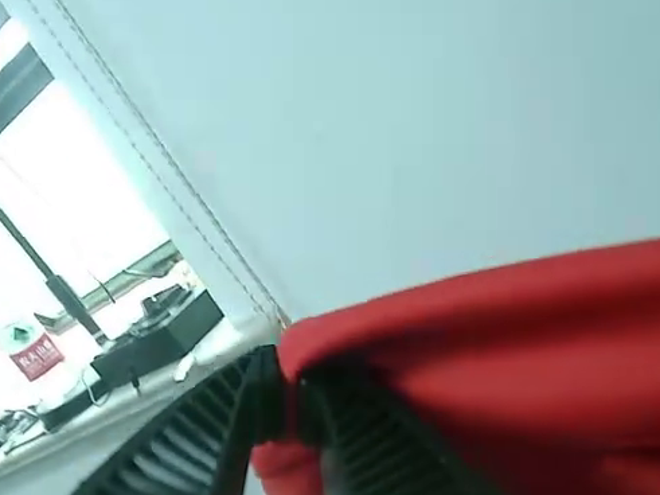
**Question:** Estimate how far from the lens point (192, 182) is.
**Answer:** Approximately 65.6 centimeters.

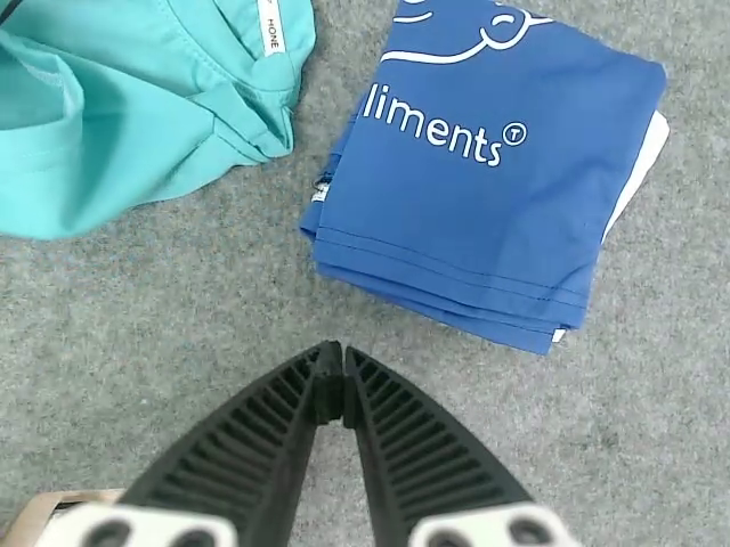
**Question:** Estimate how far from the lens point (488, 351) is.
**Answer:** Approximately 31.2 centimeters.

